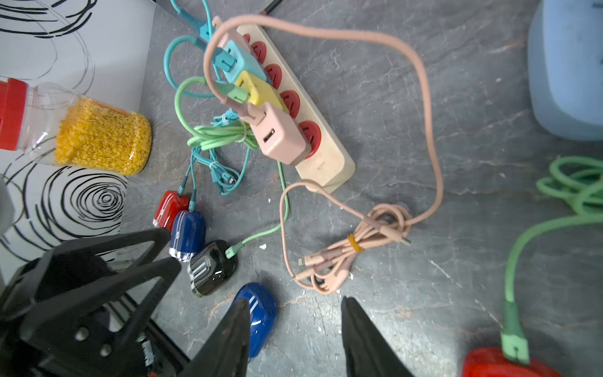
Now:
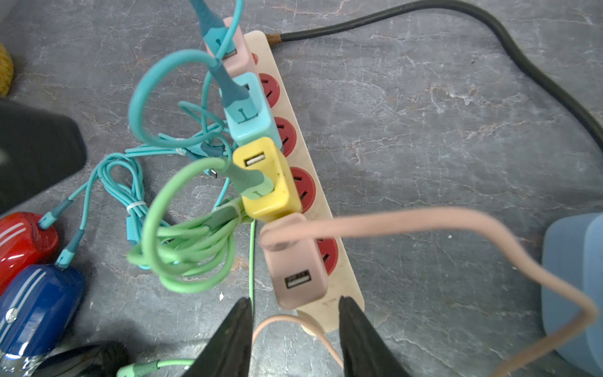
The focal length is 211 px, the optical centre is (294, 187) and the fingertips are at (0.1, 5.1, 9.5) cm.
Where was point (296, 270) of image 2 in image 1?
[267, 131]
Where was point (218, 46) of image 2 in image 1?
[209, 35]
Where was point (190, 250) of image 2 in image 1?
[210, 129]
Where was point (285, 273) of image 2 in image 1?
[262, 135]
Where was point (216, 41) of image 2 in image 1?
[206, 33]
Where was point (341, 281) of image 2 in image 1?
[326, 149]
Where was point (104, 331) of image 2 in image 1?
[217, 240]
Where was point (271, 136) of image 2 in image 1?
[249, 70]
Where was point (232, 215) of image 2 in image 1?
[239, 124]
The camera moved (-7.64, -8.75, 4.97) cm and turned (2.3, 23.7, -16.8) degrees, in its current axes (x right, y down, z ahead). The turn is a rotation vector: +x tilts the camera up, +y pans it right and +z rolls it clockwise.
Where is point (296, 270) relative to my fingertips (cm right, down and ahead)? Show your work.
Match in image 1: (267, 131)
Lens distortion: small
Corrected for the turn = (267, 131) rotated by (-2.3, -23.7, 16.8) degrees = (190, 113)
Parallax in y = 113 − 270 = -157 px
Pixels from centre = 113 − 187 = -74 px
Depth = (focal length × move down − pixels from centre × move ahead) ÷ parallax = (211 × (-8.75) − (-74) × 4.97) ÷ (-157) = (-1846.25 − (-367.78)) ÷ (-157) = -1478.47 ÷ (-157) = 9.4 cm
Right of the camera ≈ 0.1 cm
Down from the camera ≈ 3.5 cm
From the fingertips = (right, down, depth) − fingertips = (0.1, 3.5, 9.4) − (0.1, 5.1, 9.5) = (0.0, -1.6, -0.1) cm
If I closed now, would that point be between the fingertips? maybe
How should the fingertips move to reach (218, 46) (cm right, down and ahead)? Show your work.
Match in image 1: (209, 35)
Lens distortion: small, but non-square pixels can throw off triangulation
Depth by eye ≈ 12.6 cm
Right of the camera ≈ -4.5 cm
Down from the camera ≈ -7.9 cm
From the fingertips = (right, down, depth) − fingertips = (-4.5, -7.9, 12.6) − (0.1, 5.1, 9.5) = (-4.6, -13.0, 3.1) cm
If I closed now, would that point be between the fingertips? no
